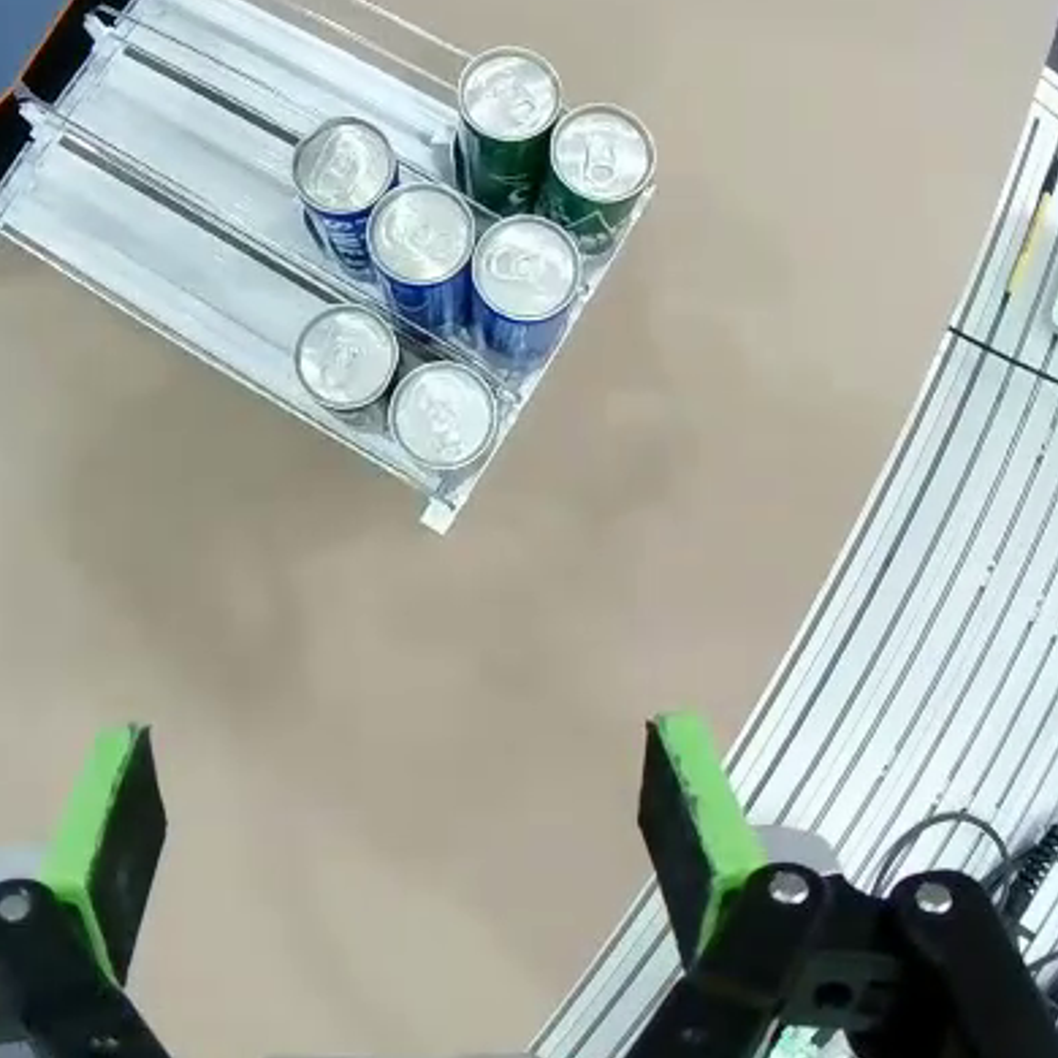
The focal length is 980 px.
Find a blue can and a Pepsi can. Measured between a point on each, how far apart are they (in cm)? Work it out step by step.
Blue can: at (419, 229), depth ≈ 45.6 cm
Pepsi can: at (348, 164), depth ≈ 46.2 cm
Offset across the image ≈ 4.8 cm
Depth offset = 46.2 - 45.6 = 0.6 cm
Distance = √(offset across the image² + depth offset²) = √(4.8² + 0.6²) = 4.8 cm
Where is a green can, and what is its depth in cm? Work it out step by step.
Location: (511, 93)
Edge pixels: (459, 131), (549, 131)
Apparent size = 549 - 459 = 90 px
True size ≈ 4.4 cm
Depth = focal length × true size / apparent size = 980 × 4.4 / 90 = 47.9 cm
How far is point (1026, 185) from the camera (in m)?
0.725
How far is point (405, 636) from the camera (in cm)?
58.0
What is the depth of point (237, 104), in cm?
61.2
